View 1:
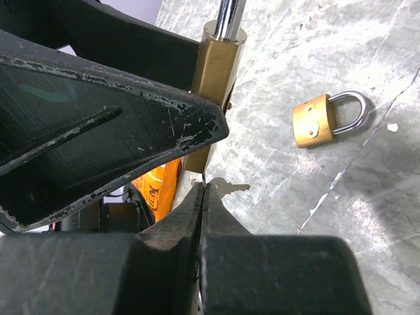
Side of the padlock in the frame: right.
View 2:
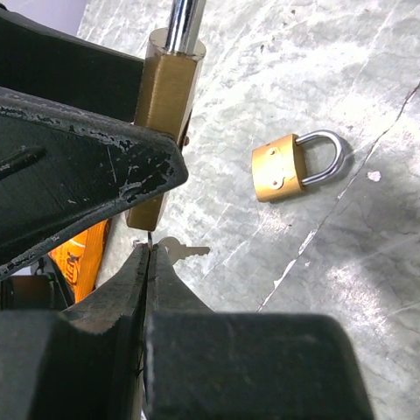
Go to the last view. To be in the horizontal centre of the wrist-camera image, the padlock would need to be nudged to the left.
